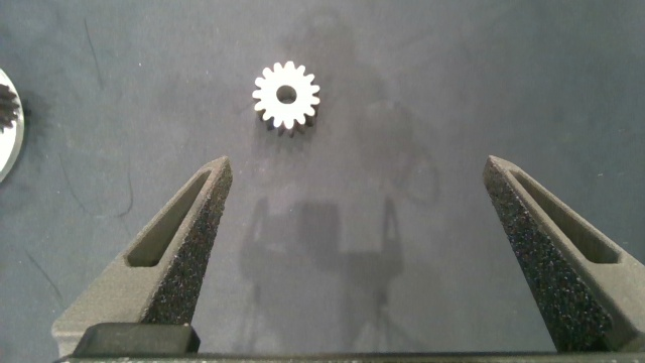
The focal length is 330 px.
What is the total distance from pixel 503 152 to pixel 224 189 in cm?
26.0

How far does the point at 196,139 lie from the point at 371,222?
0.522ft

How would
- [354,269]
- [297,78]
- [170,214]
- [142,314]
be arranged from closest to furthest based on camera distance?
[142,314] < [170,214] < [297,78] < [354,269]

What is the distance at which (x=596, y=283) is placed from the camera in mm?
71

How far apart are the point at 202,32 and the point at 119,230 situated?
174 millimetres

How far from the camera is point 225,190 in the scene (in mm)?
123

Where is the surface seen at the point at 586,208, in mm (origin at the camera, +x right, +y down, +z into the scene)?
(235, 24, 295)

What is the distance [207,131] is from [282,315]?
0.161 metres

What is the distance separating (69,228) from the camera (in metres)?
0.252

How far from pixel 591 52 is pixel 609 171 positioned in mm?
113

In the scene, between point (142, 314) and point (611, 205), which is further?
point (611, 205)

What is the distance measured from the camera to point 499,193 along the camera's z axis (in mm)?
115

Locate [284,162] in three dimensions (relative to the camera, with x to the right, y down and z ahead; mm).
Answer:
(-35, -16, 271)

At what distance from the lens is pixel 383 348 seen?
269mm

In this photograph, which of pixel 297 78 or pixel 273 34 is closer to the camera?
pixel 297 78

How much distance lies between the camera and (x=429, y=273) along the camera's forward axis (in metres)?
0.277

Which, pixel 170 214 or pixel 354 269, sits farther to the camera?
pixel 354 269

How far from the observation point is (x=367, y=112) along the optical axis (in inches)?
11.05

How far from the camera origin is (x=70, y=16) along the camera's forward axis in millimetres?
263

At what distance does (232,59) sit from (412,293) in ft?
0.812

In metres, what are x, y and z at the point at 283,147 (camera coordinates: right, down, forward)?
(-0.036, -0.028, 0.272)

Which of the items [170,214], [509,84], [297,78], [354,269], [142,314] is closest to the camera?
[142,314]

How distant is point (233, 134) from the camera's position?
26.8 cm
